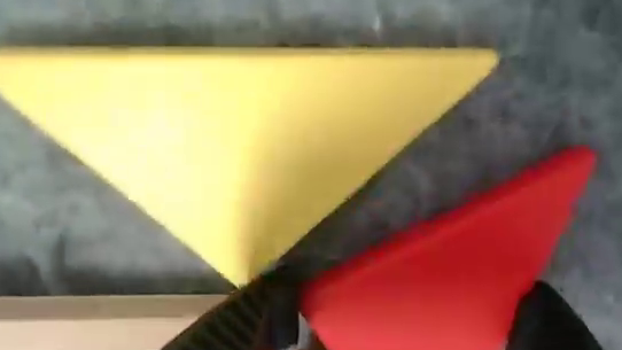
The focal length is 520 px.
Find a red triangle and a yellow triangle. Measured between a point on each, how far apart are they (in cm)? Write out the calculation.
Red triangle: pixel (413, 317), depth ~ 11.2 cm
Yellow triangle: pixel (236, 145), depth ~ 10.3 cm
Difference in the image plane ~ 5.1 cm
Depth difference = 11.2 - 10.3 = 0.9 cm
Straight-line distance = sqrt(difference in the image plane**2 + depth difference**2) = sqrt(5.1**2 + 0.9**2) = 5.2 cm
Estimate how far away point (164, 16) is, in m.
0.105
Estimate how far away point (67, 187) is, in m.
0.124
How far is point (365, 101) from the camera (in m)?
0.099
